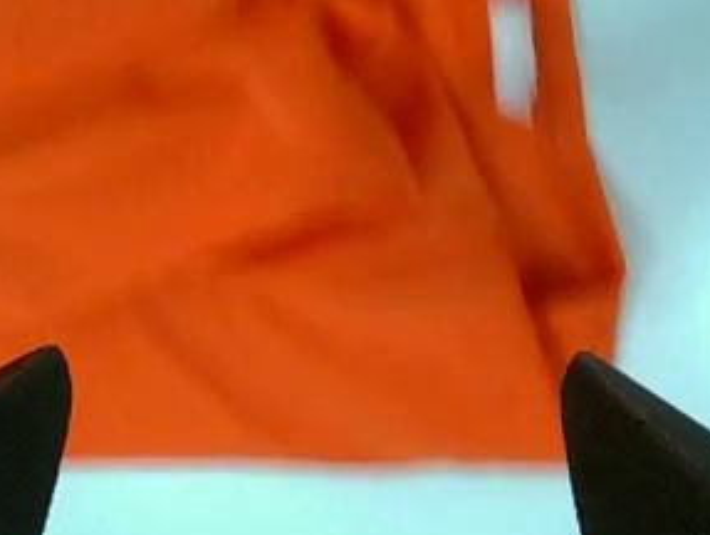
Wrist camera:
Q1. Which of the point at (634, 159) and the point at (562, 516) is the camera farther from?
A1. The point at (562, 516)

Q2. Which of the point at (594, 367) and the point at (560, 340) is the camera farther from?
A2. The point at (560, 340)

Q3. How far is the point at (28, 204) from where the picture was taken? Report lengths in millimetres. Roughly is fine.
A3. 275 millimetres

Q4. For this image, determine the depth of the point at (491, 60). Report lengths in millimetres. Roughly is fine.
A4. 248 millimetres

Q5. From this vantage point, how far off is the point at (614, 33)? Report lengths in millimetres. Roughly is fine.
A5. 245 millimetres

Q6. Could you work out the distance between the point at (491, 60) and the point at (562, 516)? Report lengths in millimetres. Roughly is fine.
A6. 144 millimetres

